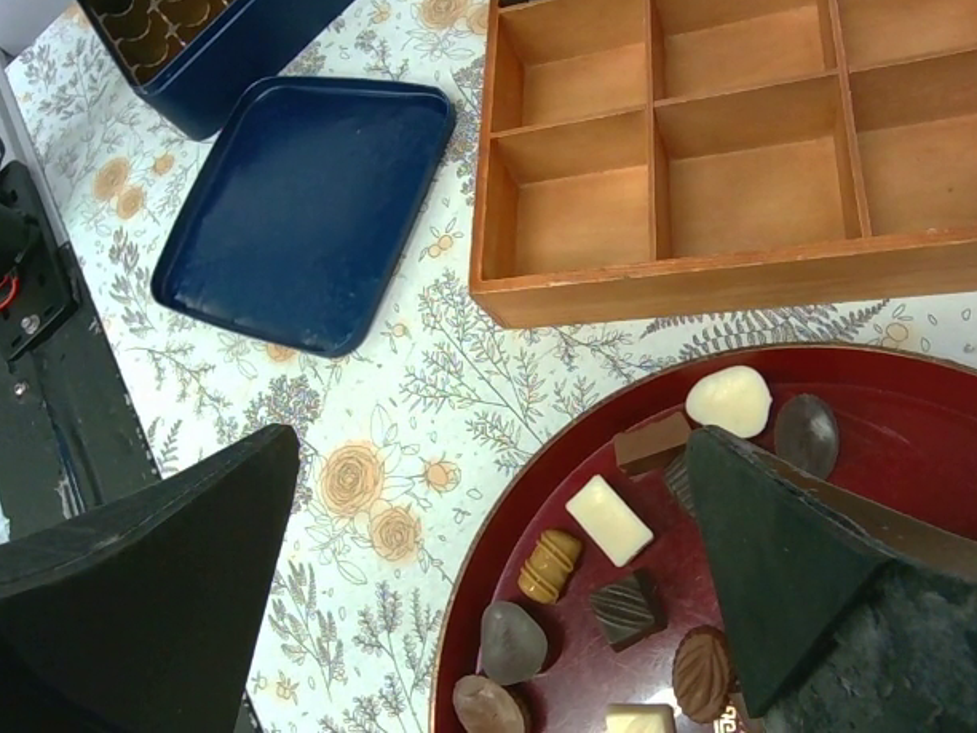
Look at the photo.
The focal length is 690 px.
Compared with panning left, does panning the camera right carry more or less chance of the round red plate at <960, 446> blocking the middle of the view?
more
From the camera's view, does putting your hand on the right side of the dark ridged square chocolate at <626, 606> and pushing move the dark ridged square chocolate at <626, 606> toward the blue lid at <297, 214>?
yes
Camera's-eye view: which sideways move, left or right, would carry the gripper clear of the blue lid at <297, 214>?
right
In the camera's view, shifting the gripper which way, left or right, would narrow the sideways gap to the dark ridged square chocolate at <626, 606>?
right
